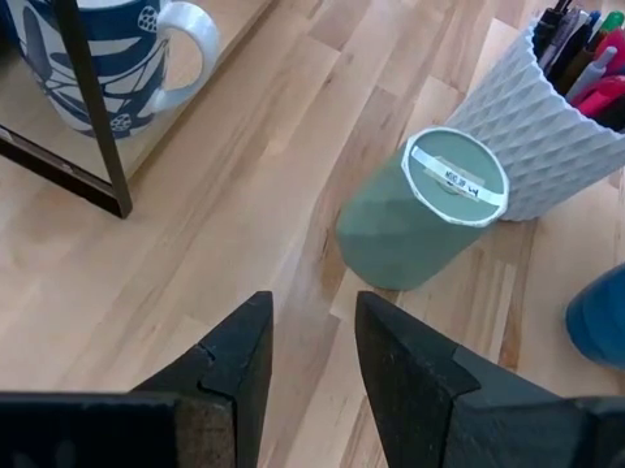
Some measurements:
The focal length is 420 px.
Pointing the fingers straight at the blue mug located at (x=129, y=25) calls for a shift of 8.0 cm to the left and 8.1 cm up.
Laterally, the green mug located at (x=430, y=202) lies away from the gripper tips by 7.5 cm to the right.
Aiming the tool tip at the pen cup located at (x=557, y=151) without moving forward requires 17.6 cm to the right and 1.4 cm up.
The fingertips would draw level with the blue mug located at (x=129, y=25) after a forward move of 11.6 cm.
In the gripper's forward direction, the gap from the tips to the green mug located at (x=430, y=202) measures 14.0 cm.
Ignoring sideways offset, the pen cup located at (x=557, y=151) is ahead of the fingertips along the approach axis by 18.9 cm.
